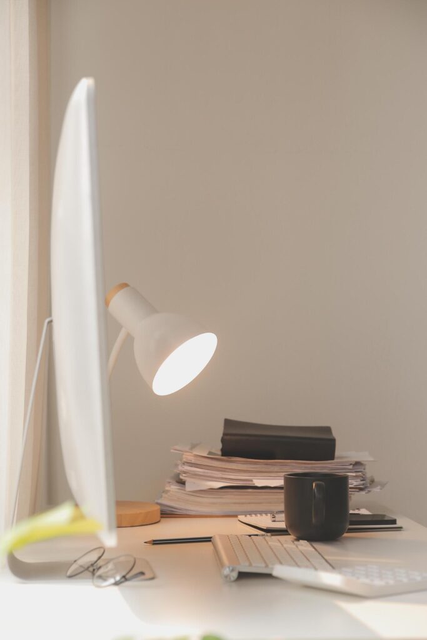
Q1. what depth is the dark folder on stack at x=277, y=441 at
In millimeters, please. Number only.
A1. 1525

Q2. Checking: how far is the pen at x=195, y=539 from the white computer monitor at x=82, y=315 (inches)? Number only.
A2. 18.8

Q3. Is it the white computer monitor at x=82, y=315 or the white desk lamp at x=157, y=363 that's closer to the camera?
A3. white computer monitor

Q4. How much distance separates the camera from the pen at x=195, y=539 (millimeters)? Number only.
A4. 1326

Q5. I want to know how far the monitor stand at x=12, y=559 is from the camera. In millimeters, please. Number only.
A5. 1155

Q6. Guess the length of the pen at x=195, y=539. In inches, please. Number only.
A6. 6.9

